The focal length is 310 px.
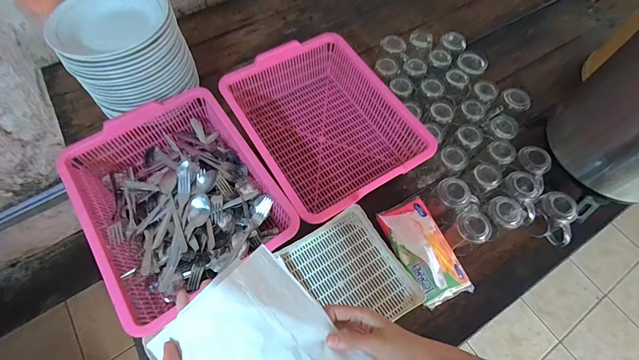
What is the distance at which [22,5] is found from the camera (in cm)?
66.8

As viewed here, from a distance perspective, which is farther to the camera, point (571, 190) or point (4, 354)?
point (4, 354)

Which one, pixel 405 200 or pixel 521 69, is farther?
pixel 521 69

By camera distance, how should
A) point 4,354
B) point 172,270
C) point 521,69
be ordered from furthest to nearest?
point 4,354, point 521,69, point 172,270

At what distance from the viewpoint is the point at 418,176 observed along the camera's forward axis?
711 millimetres

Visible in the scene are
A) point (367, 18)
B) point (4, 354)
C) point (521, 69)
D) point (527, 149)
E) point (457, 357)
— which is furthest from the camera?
point (4, 354)

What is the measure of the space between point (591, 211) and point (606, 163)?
13.7 cm

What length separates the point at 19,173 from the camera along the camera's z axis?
45.52 inches

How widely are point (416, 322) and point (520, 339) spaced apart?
1.002 metres

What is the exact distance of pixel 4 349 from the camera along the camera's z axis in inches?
46.85

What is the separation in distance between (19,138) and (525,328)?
2.003 metres

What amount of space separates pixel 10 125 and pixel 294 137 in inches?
38.13

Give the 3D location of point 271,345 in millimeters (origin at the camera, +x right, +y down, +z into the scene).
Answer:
(-44, 152, 288)

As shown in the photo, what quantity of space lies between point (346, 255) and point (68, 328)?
1.279 metres

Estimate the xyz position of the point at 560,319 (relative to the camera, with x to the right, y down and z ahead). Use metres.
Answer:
(0.984, 0.568, 1.280)

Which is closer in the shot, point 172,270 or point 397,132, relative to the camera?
point 172,270

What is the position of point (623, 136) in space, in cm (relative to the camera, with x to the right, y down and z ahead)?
(50.1, -7.2, 51.6)

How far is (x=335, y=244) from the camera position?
0.634 metres

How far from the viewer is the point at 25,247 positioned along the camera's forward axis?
4.315 feet

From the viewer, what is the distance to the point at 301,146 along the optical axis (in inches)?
28.76

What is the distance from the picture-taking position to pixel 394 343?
0.322 m

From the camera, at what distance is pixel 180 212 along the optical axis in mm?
591

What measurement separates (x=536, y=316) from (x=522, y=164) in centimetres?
99.7
